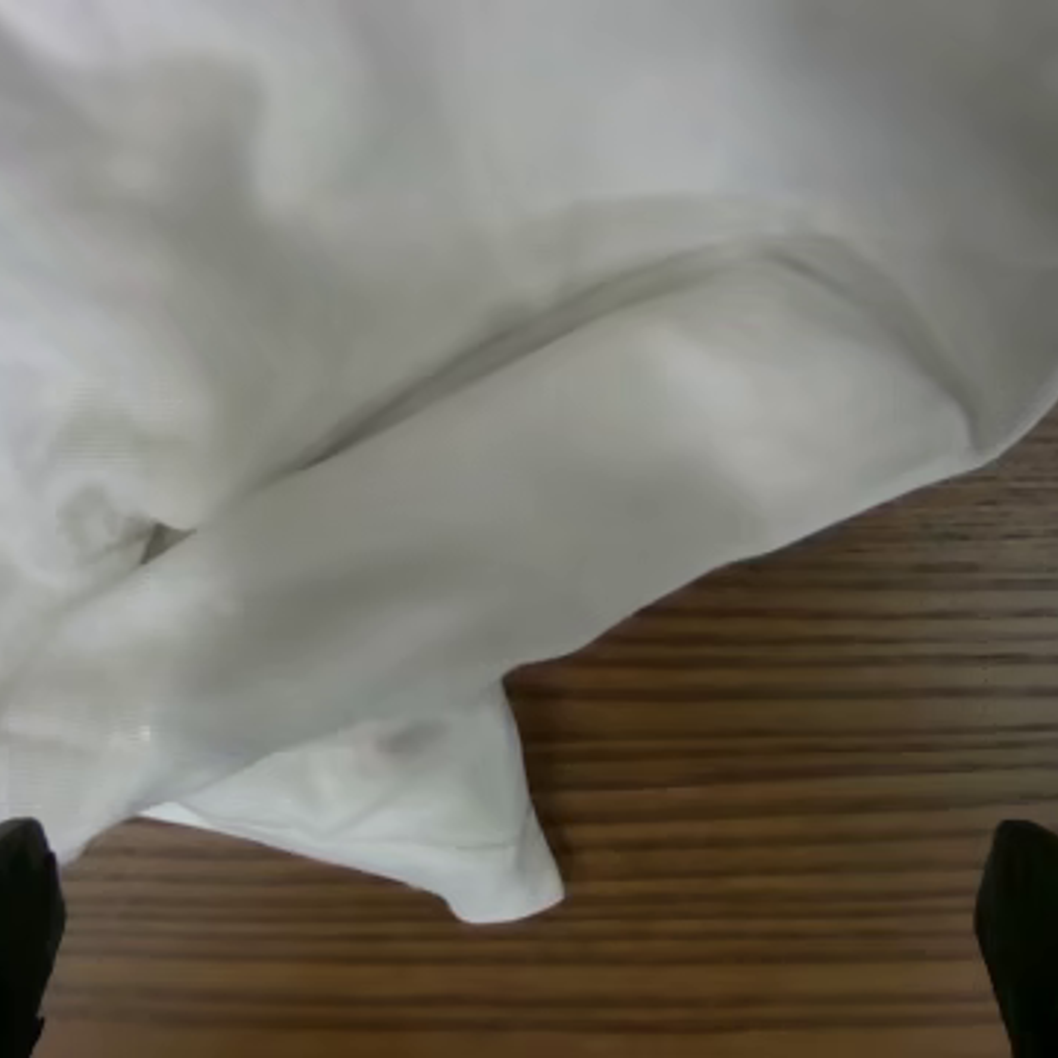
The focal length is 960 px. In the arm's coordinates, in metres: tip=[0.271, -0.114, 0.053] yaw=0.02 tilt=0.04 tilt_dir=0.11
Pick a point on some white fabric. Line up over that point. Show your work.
White fabric: at (451, 304)
Going straight down, the gripper lands at: (510, 652)
Gap right in the picture ≈ -0.008 m
Gap up in the picture ≈ 0.043 m
Picture right, in the arm's axes = (cos(yaw), sin(yaw)) = (cos(0.02), sin(0.02)) = (1.000, 0.020)
Picture up, in the arm's axes = (-sin(yaw), cos(yaw)) = (-0.020, 1.000)
Move = gap right * picture right + gap up * picture up = -0.008 * (1.000, 0.020) + 0.043 * (-0.020, 1.000) = (-0.009, 0.043) m
Target = tip + move = (0.271, -0.114) + (-0.009, 0.043) = (0.262, -0.071) m
Distance to move = sqrt((-0.009)^2 + 0.043^2) = 0.044 m
Lined up before the move (within 0.02 m)? 0.044 >= 0.02, so no
